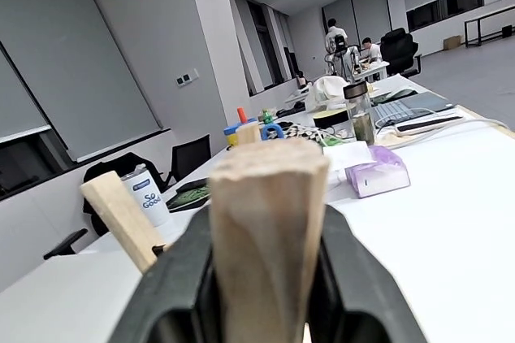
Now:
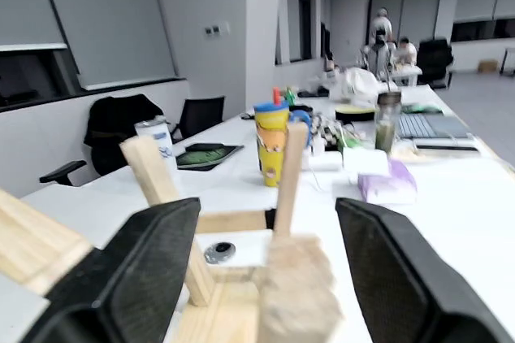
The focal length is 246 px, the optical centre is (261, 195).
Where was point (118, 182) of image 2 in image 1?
[113, 240]
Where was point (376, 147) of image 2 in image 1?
[357, 140]
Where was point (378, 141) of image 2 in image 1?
[358, 134]
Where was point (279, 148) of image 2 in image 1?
hidden
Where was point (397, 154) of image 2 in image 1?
[381, 141]
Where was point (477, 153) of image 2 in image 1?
[461, 120]
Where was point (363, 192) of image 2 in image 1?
[353, 186]
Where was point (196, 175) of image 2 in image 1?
[189, 213]
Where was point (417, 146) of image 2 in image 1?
[399, 129]
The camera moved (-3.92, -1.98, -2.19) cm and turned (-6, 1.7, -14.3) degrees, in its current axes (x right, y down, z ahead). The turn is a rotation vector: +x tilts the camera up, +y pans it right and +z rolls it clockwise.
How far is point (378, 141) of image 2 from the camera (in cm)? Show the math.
Match in image 1: (358, 134)
Lens distortion: small
Corrected for the turn = (358, 134) rotated by (6, -1.7, 14.3) degrees = (368, 133)
Disparity in x = 368 - 378 = -10 px
Pixels from centre = 368 - 261 = 107 px
Depth = (focal length × move right - pixels from centre × move ahead) / disparity = (246 × (-3.92) - 107 × (-2.19)) / (-10) = (-964.32 - (-234.33)) / (-10) = -729.99 / (-10) = 73.0 cm
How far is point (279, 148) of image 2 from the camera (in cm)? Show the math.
Match in image 1: hidden, so can't triangulate
Estimated depth ≈ 59.0 cm
